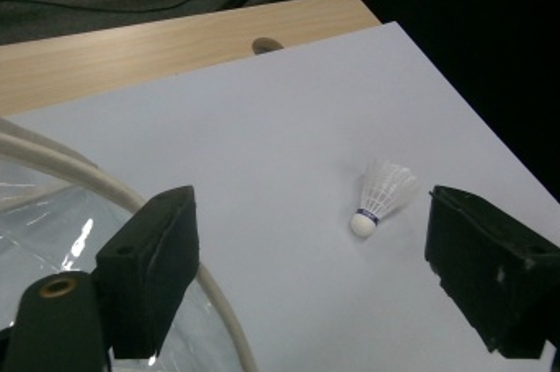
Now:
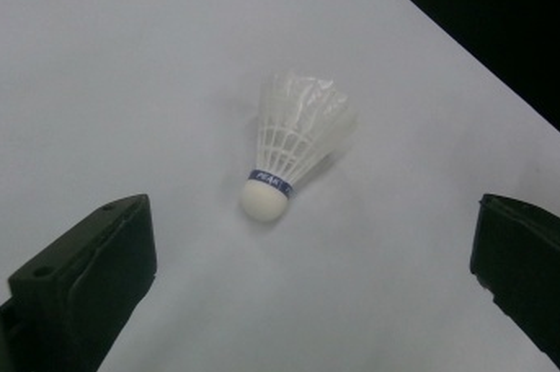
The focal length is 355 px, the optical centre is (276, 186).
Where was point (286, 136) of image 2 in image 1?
[380, 194]
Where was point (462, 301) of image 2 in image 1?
hidden
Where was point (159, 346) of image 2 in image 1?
[309, 286]
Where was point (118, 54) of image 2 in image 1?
[290, 133]
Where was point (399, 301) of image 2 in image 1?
[429, 294]
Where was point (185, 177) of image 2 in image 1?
[322, 206]
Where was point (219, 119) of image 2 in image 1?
[339, 176]
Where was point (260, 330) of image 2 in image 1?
[355, 290]
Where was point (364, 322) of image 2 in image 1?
[408, 300]
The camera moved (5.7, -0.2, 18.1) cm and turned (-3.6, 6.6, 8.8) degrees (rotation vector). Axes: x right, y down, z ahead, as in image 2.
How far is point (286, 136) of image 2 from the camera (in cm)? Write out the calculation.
Same point in image 1: (380, 194)
Lens distortion: small
Without the rotation = (380, 194) rotated by (3.6, -6.6, -8.8) degrees = (335, 159)
Disparity in x = 335 - 286 = 49 px
Pixels from centre = 335 - 276 = 59 px
Depth = (focal length · move right - pixels from centre · move ahead) / disparity = (355 · 5.7 - 59 · 18.1) / 49 = (2023.5 - 1067.9) / 49 = 955.6 / 49 = 19.5 cm
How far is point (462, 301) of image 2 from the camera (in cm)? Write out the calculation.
Same point in image 1: hidden, so can't triangulate
Depth by eye ≈ 22.7 cm
